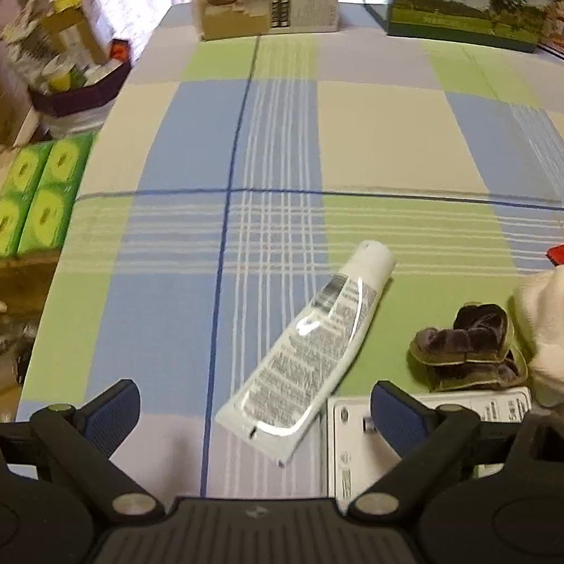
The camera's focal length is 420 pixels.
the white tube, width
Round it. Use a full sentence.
The breadth of the white tube is about 4 cm.
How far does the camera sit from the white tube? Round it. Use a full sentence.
The white tube sits 22 cm from the camera.
